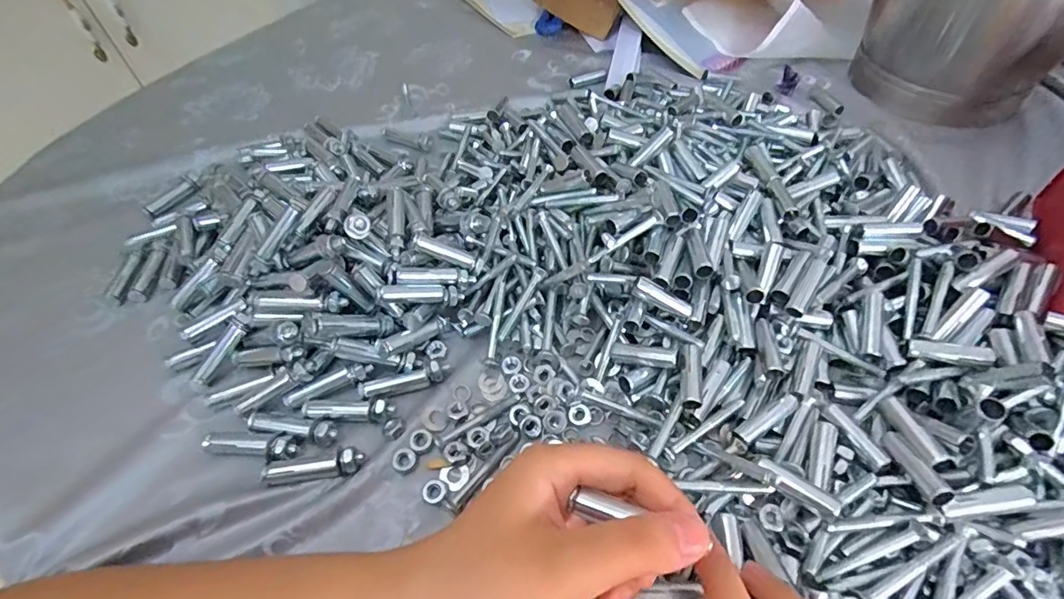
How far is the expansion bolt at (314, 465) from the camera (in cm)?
28.3
